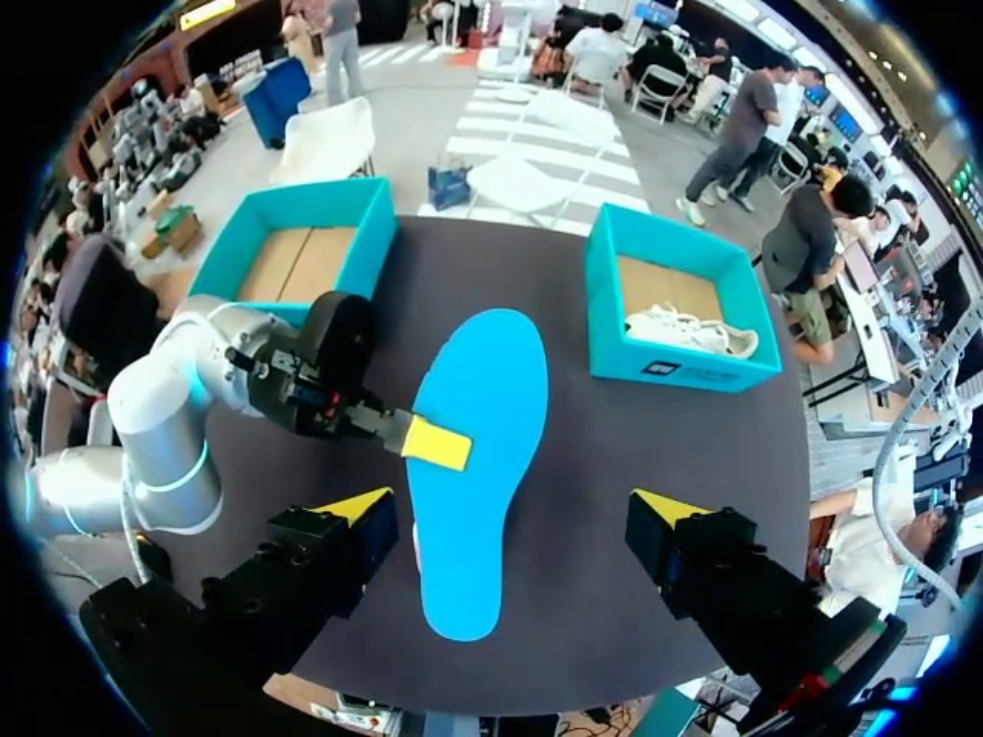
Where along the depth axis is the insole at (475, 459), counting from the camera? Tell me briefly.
Approximately 20.2 cm.
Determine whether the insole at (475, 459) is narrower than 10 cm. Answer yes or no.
Yes.
